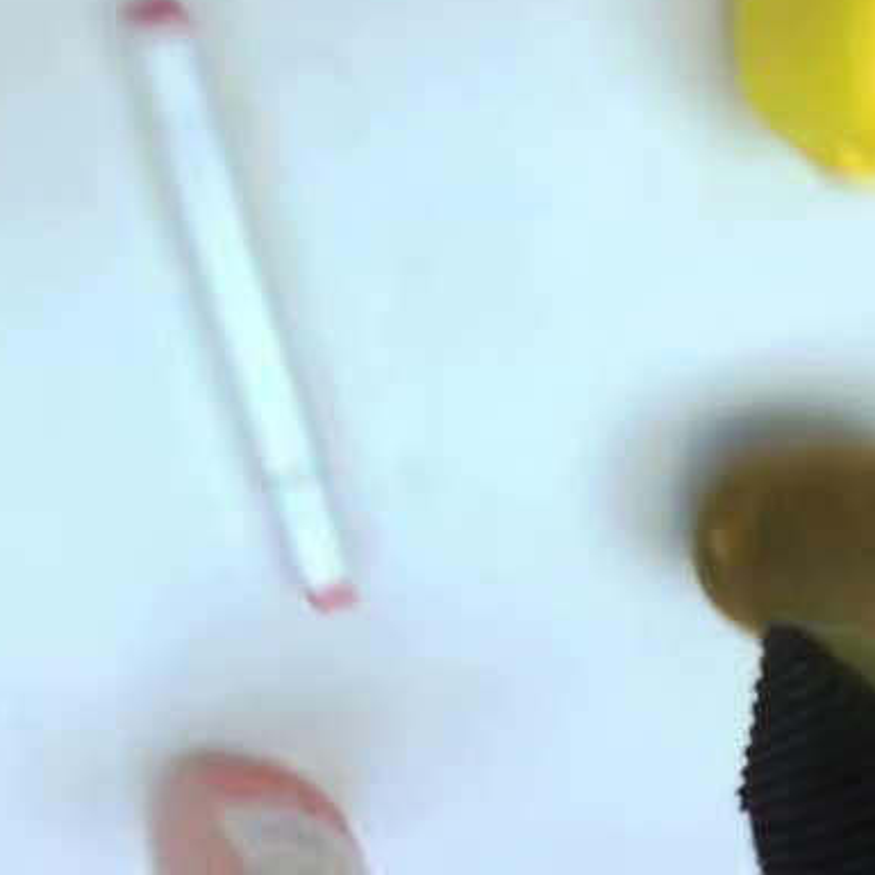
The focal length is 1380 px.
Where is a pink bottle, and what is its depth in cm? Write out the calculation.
Location: (232, 817)
Edges: (153, 814), (342, 814)
Span in the image = 342 − 153 = 189 px
True span ≈ 4.8 cm
Distance = focal length × true span ÷ span in the image = 1380 × 4.8 ÷ 189 = 35.0 cm
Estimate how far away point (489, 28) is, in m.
0.31
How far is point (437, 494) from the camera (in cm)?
33.4
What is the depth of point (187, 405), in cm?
31.7
